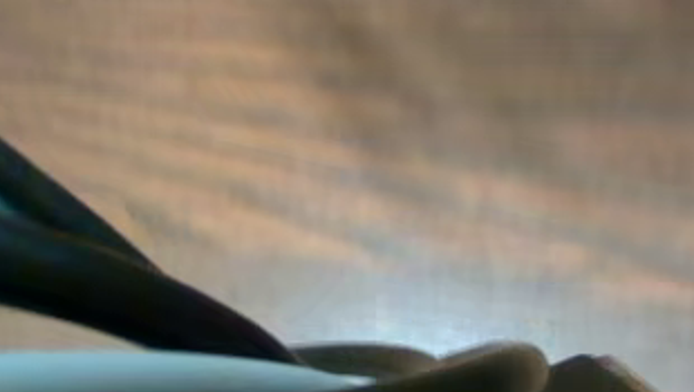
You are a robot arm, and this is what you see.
The direct distance between the surface at (404, 133) and the surface at (332, 218) works out to 3.7 centimeters.
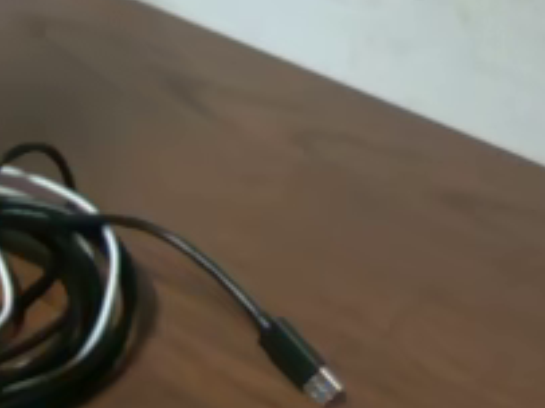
The direct distance between the surface at (495, 320) and the surface at (511, 226) works out to 10.5 centimeters.
